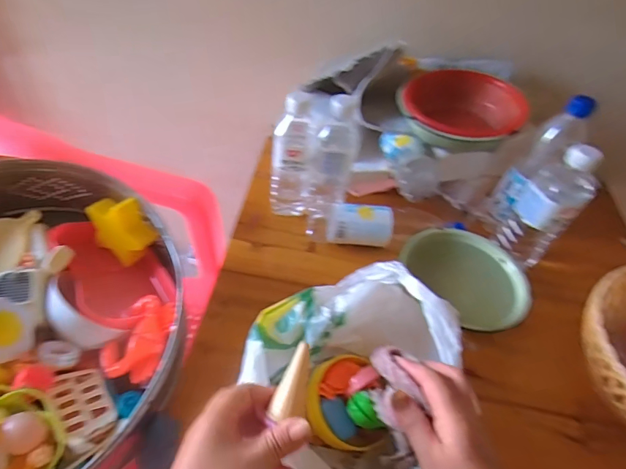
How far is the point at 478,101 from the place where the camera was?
27.68 inches

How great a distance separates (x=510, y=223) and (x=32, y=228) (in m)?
0.668

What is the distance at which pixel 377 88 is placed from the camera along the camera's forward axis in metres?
0.669

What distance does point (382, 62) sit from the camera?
25.75 inches

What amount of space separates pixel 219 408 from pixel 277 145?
0.395 metres

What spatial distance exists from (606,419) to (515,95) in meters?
0.454

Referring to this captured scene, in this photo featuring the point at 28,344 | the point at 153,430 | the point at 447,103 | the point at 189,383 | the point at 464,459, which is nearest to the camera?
the point at 464,459

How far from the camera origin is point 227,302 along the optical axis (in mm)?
573

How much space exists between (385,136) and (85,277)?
0.505 metres

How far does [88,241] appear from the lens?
52.5 centimetres

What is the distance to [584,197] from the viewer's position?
568 mm

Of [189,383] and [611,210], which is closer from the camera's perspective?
[189,383]

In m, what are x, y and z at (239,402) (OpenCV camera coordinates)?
(-0.062, 0.139, 0.332)

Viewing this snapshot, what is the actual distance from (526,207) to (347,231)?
252 millimetres

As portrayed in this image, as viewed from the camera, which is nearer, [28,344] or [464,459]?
[464,459]

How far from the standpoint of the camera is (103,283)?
494 millimetres

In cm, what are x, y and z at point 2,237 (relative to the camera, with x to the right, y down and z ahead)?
(-40.6, 0.3, 49.3)

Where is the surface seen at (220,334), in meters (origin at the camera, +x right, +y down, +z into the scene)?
(-0.128, 0.138, 0.548)

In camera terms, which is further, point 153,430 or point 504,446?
point 504,446

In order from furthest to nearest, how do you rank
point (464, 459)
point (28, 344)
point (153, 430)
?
1. point (153, 430)
2. point (28, 344)
3. point (464, 459)

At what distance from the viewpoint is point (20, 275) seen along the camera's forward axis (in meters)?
0.428

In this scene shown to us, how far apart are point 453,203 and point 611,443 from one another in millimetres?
374

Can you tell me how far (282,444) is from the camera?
306 millimetres
